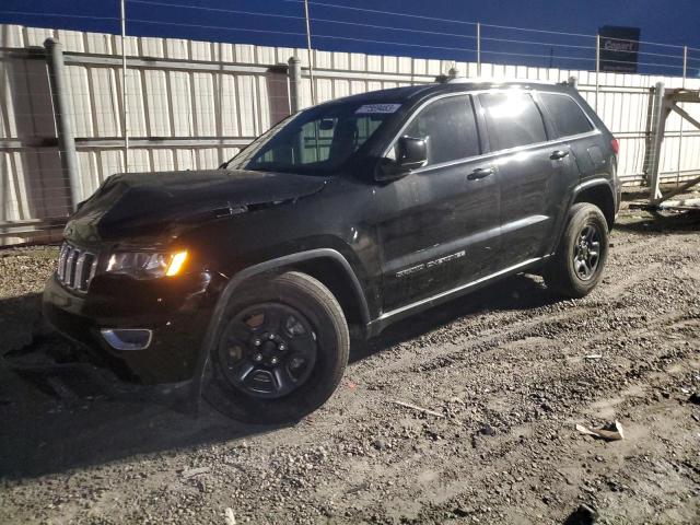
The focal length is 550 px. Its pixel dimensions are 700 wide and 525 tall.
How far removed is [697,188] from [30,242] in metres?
13.9

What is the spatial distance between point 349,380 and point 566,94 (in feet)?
11.1

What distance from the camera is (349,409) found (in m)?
3.19

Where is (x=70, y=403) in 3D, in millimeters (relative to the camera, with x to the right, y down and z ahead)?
(-1666, 838, 3250)

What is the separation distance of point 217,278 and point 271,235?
0.38 metres

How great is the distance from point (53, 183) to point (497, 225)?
228 inches

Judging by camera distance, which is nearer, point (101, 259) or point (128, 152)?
point (101, 259)

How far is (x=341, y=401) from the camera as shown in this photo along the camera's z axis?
10.8 ft

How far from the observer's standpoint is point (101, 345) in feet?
8.55

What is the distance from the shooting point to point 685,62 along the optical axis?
1375 centimetres

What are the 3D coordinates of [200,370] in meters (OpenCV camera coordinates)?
(-0.74, 0.53, 2.69)

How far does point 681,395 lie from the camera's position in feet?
10.5

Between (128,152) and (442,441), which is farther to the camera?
(128,152)

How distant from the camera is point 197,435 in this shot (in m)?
2.96

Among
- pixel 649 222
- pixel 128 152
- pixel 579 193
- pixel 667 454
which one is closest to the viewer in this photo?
pixel 667 454

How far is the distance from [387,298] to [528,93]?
2.38 meters

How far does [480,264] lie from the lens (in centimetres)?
401

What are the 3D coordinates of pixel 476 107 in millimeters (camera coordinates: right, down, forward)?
(950, -1164, 4102)

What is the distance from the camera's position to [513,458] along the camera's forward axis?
2631mm

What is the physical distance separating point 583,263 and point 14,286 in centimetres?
553

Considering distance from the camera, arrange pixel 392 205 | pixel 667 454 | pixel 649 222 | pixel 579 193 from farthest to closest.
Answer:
pixel 649 222 → pixel 579 193 → pixel 392 205 → pixel 667 454

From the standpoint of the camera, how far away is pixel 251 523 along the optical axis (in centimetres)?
225
